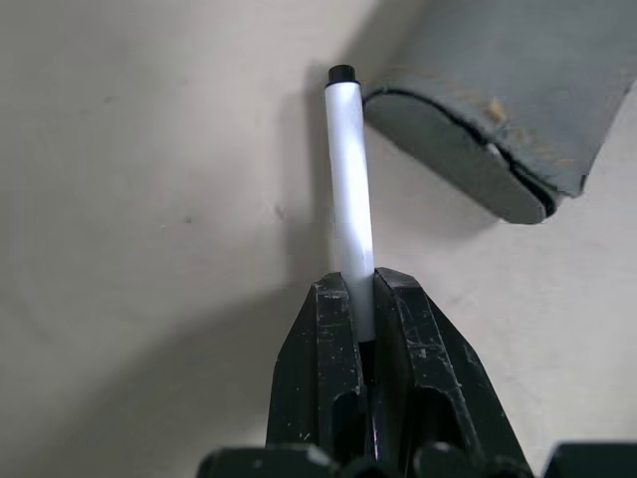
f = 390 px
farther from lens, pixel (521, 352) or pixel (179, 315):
pixel (521, 352)
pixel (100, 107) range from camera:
10.4 cm
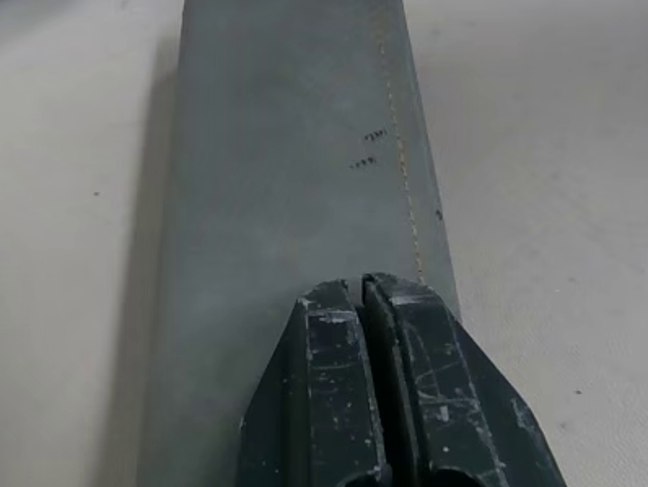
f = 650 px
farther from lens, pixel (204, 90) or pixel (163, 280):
pixel (204, 90)
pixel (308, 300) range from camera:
8.5 cm
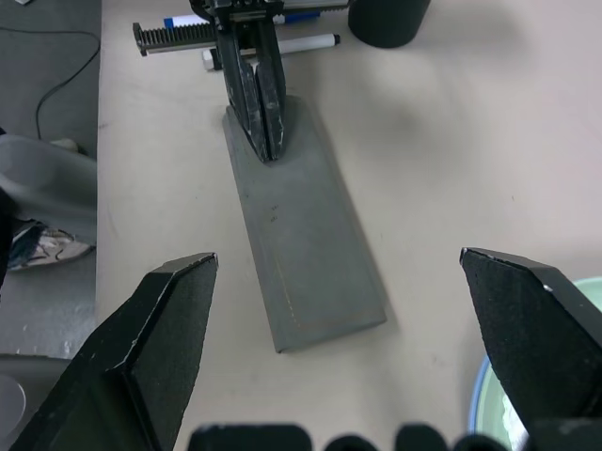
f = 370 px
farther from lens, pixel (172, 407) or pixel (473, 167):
pixel (473, 167)
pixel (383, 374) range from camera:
19.4 cm
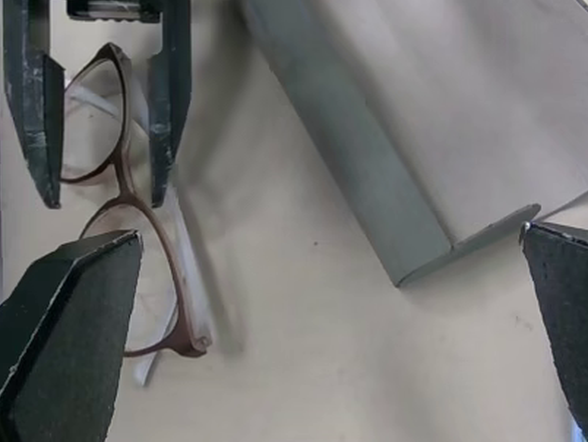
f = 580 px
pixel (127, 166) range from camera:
21.1 cm
